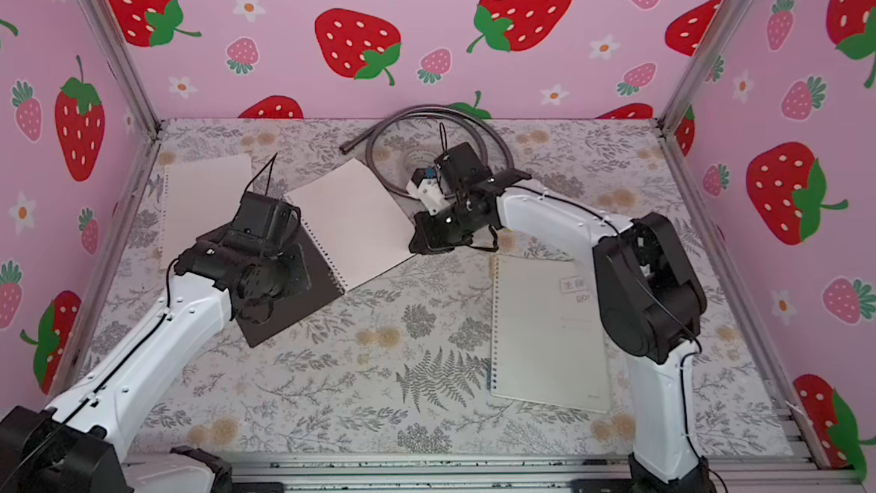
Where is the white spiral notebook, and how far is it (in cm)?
(532, 341), 100.8 cm
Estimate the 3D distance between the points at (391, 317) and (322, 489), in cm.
28.1
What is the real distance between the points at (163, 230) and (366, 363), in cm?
47.5
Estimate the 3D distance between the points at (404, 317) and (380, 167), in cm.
33.7
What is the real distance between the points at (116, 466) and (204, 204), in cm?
72.5
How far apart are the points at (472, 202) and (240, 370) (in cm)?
47.3
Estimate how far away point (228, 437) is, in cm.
82.3
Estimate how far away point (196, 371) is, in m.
0.888
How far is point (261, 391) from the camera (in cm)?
86.6
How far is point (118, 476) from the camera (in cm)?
41.6
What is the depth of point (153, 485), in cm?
53.3
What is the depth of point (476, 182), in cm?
80.8
